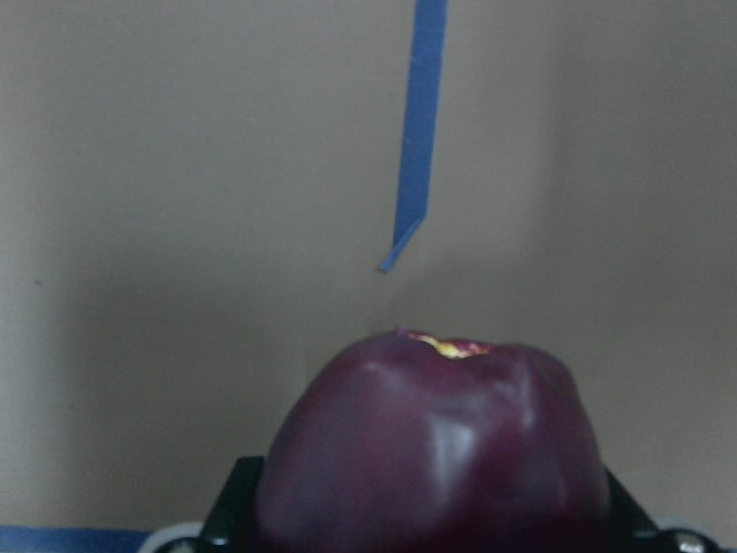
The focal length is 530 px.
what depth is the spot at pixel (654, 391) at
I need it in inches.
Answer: 7.4 inches
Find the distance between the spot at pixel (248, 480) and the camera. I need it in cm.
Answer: 13.4 centimeters
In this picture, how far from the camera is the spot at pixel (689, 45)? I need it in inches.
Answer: 6.7 inches
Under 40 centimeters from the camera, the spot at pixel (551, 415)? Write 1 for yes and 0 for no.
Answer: 1
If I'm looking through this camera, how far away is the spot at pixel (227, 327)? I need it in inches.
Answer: 7.0 inches
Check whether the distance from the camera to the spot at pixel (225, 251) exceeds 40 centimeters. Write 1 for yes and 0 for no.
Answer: 0
